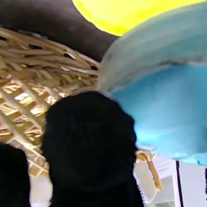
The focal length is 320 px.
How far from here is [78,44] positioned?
0.227 m

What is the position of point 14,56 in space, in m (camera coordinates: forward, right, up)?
(0.182, -0.049, 0.026)

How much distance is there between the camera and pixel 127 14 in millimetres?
148

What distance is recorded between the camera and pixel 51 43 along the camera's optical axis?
0.707ft

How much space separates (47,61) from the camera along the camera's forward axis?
7.89 inches

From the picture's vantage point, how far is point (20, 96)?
170mm

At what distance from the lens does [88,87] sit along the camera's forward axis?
0.716 ft

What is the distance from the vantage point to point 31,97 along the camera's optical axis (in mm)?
171

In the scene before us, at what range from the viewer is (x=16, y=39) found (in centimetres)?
19.4

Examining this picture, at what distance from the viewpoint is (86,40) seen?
223mm
